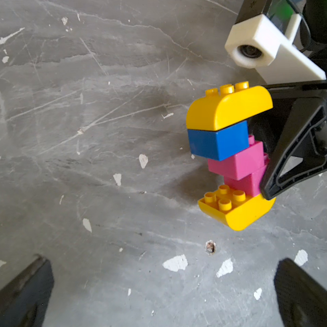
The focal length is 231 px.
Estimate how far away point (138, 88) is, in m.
0.25
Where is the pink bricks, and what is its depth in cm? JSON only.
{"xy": [236, 165], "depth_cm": 16.9}
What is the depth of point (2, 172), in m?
0.18
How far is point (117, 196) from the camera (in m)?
0.20
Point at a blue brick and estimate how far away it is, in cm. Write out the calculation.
Position in the image: (217, 142)
Opposite edges: (190, 147), (248, 138)
Size in the image = √((248 - 190)² + (147 - 138)²) = 59 px
Real size ≈ 4.3 cm
Depth = focal length · real size / size in the image = 231 · 4.3 / 59 = 16.8 cm
